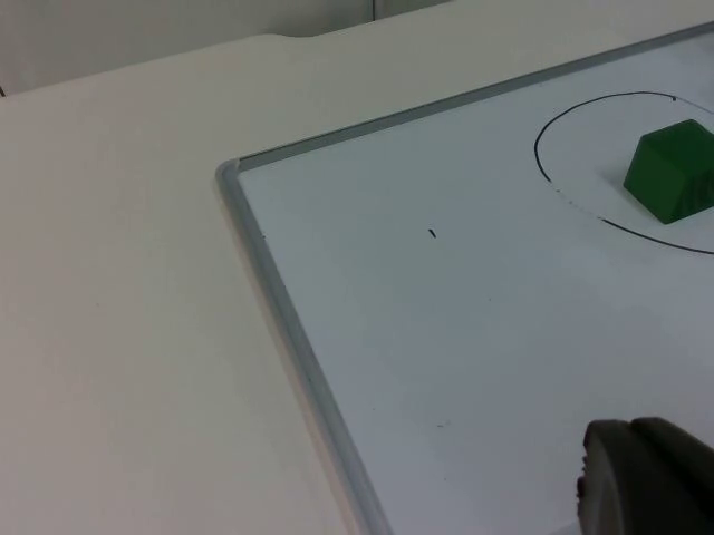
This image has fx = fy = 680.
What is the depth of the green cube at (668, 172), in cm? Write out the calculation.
Real size ≈ 7.0 cm
Edges: (668, 127), (668, 223)
Size in pixels = 223 - 127 = 96 px
Depth = focal length · real size / size in pixels = 680 · 7.0 / 96 = 49.6 cm
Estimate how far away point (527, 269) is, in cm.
49.6
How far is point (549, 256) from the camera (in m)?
0.502
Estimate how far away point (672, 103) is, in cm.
61.6
